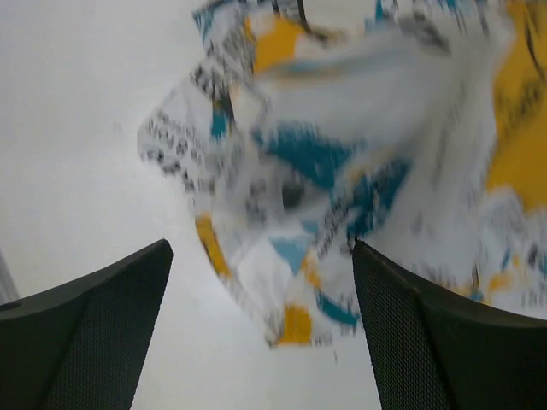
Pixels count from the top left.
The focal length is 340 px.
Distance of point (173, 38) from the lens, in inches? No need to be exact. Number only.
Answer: 10
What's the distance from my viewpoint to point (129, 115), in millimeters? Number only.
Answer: 277
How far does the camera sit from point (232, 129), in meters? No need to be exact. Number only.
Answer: 0.27
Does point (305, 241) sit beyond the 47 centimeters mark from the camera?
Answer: No
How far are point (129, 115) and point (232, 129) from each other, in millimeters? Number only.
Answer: 87
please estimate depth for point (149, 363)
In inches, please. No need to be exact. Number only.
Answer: 13
